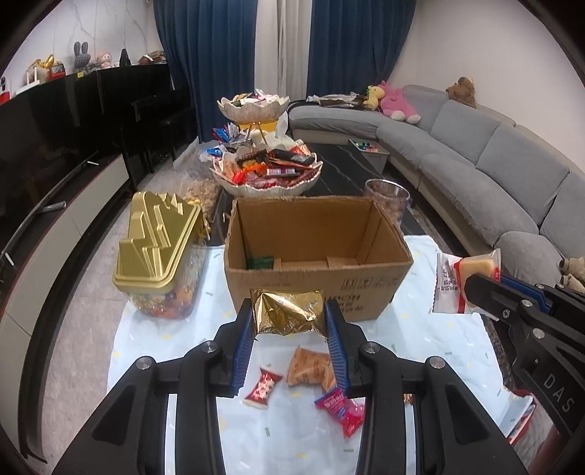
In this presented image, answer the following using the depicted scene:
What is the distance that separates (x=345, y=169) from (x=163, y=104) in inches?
67.60

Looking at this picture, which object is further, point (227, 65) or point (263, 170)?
point (227, 65)

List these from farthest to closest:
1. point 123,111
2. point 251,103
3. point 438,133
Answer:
point 438,133 > point 123,111 > point 251,103

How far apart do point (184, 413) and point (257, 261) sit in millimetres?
377

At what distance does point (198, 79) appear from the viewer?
5.876 feet

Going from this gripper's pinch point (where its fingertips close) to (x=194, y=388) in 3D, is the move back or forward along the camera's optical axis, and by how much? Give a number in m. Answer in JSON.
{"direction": "back", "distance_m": 0.075}

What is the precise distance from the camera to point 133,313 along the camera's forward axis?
0.336 meters

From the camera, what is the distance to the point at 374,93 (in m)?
1.910

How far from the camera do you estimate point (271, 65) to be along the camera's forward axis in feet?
5.887

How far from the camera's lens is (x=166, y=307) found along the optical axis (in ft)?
1.044

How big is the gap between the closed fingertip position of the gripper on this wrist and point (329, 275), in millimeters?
126

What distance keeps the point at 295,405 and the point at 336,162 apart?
835 mm

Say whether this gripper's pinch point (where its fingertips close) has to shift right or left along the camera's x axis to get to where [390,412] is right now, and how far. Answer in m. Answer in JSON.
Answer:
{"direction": "right", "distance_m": 0.029}

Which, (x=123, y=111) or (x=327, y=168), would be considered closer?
(x=327, y=168)

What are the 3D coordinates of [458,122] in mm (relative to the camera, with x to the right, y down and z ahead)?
(1415, -1054, 1266)

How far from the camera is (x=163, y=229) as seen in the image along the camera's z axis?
1.003 ft

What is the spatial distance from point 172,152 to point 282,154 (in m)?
1.619

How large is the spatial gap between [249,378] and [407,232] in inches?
19.84

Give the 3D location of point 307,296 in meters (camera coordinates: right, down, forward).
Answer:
(0.009, 0.024, 0.113)

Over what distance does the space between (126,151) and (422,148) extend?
2028 millimetres

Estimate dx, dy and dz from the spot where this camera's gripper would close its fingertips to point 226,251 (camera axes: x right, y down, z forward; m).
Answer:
(-0.073, -0.031, 0.123)

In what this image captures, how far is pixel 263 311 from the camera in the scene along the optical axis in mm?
106

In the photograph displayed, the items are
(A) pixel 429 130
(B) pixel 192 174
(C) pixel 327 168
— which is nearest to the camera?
(B) pixel 192 174

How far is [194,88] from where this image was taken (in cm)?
186.2

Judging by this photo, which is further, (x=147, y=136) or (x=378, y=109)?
(x=378, y=109)

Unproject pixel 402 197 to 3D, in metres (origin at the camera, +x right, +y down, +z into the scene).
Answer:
(0.235, -0.107, 0.419)

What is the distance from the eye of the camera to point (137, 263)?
26.7 cm
